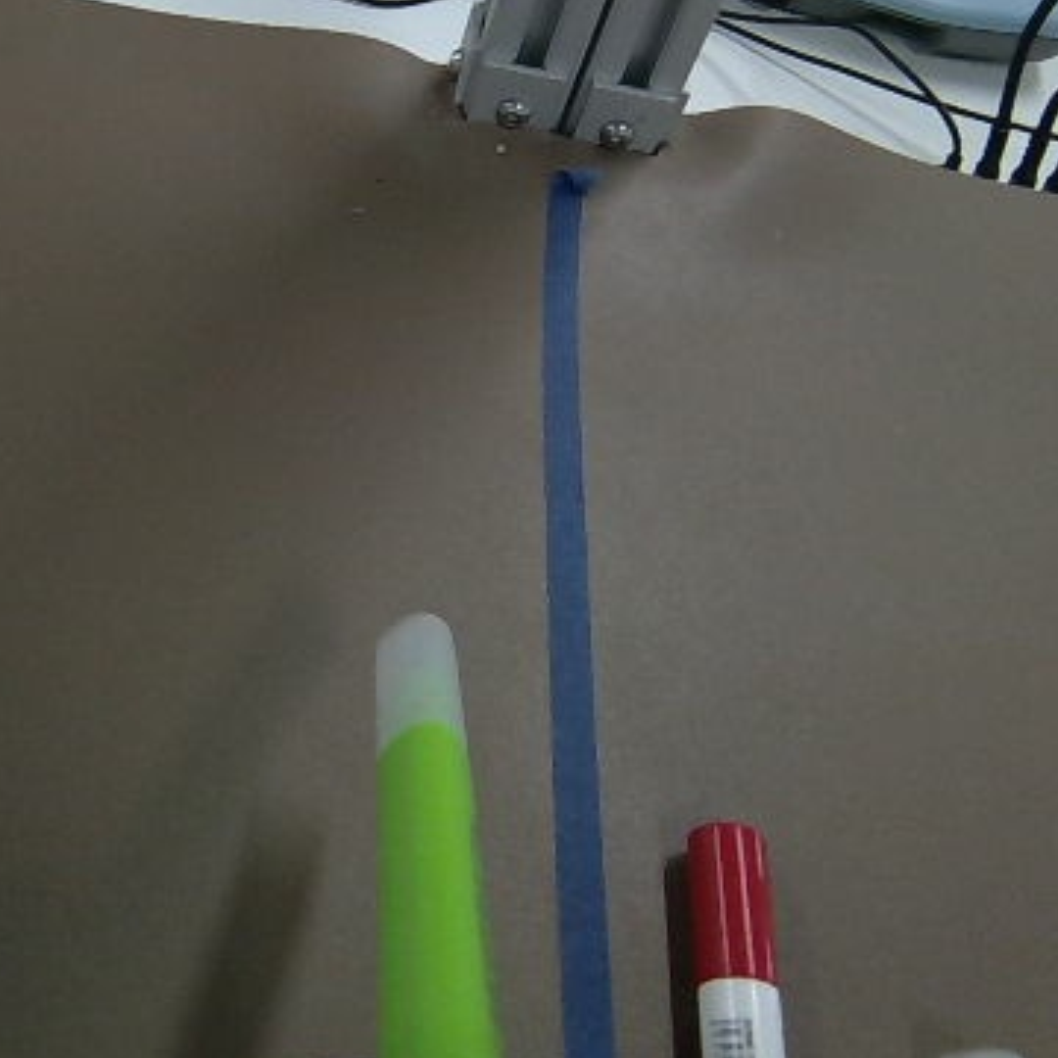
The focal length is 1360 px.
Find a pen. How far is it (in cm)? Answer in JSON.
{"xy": [730, 891], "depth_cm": 26.9}
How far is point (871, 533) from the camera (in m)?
0.35
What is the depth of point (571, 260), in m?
0.39
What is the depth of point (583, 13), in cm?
38.7
